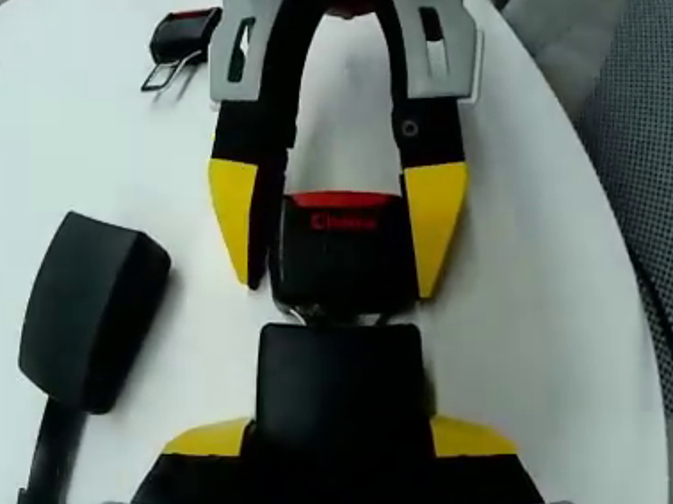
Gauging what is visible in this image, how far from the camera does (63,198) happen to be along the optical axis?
0.559 ft

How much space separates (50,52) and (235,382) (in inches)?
14.96

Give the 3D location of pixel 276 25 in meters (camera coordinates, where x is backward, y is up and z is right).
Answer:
(-0.121, 0.084, -0.022)

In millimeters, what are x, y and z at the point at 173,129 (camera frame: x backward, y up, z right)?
(-190, 69, -92)

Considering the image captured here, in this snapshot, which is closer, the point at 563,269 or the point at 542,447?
the point at 542,447

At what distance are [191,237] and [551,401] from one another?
16.6 centimetres

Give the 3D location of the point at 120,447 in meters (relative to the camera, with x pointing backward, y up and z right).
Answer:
(-0.115, -0.077, -0.084)

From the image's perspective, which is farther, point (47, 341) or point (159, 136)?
point (159, 136)

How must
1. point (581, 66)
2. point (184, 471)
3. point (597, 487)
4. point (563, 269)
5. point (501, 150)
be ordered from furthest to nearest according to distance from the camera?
point (581, 66), point (501, 150), point (563, 269), point (597, 487), point (184, 471)

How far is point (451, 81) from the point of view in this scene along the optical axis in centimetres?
11.2

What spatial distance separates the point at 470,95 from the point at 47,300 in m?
0.172

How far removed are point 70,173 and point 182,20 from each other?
0.126 metres

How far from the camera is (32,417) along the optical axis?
11.6 cm

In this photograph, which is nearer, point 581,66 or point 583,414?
point 583,414

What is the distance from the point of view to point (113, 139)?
0.189 metres

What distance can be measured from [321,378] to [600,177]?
203 millimetres

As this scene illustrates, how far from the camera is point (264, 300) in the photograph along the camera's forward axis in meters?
0.145

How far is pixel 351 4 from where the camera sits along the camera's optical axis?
15.3 cm

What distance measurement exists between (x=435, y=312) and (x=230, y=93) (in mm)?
114

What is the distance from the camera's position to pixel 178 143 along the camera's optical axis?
185 millimetres

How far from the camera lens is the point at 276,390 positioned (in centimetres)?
10.1

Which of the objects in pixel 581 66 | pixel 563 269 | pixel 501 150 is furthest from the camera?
pixel 581 66

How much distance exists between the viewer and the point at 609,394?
4.78 inches
